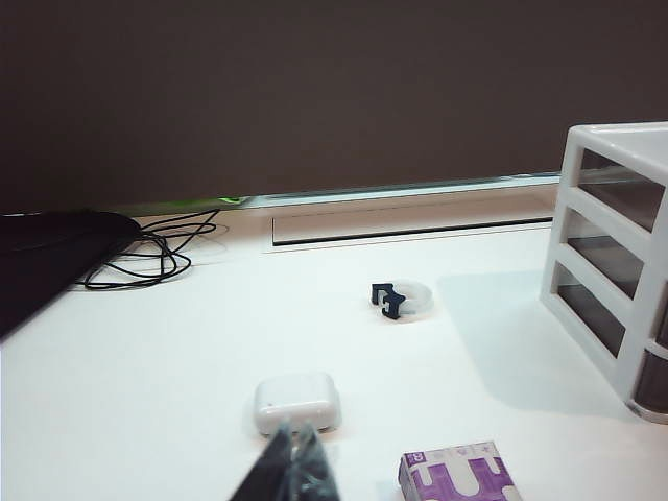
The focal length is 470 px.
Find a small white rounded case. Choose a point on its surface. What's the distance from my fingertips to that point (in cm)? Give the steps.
Where the fingertips would meet: at (296, 441), depth ≈ 9.5 cm
Small white rounded case: at (296, 403), depth ≈ 31.7 cm
Forward = object depth − fingertip depth = 31.7 − 9.5 = 22.2 cm
Right of the fingertips ≈ -2.1 cm
Down from the fingertips ≈ 6.4 cm
Distance = √(forward² + right² + down²) = √(22.2² + (-2.1)² + 6.4²) = 23.2 cm
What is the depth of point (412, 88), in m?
0.64
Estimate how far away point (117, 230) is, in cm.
60.2
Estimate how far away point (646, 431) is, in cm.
30.7
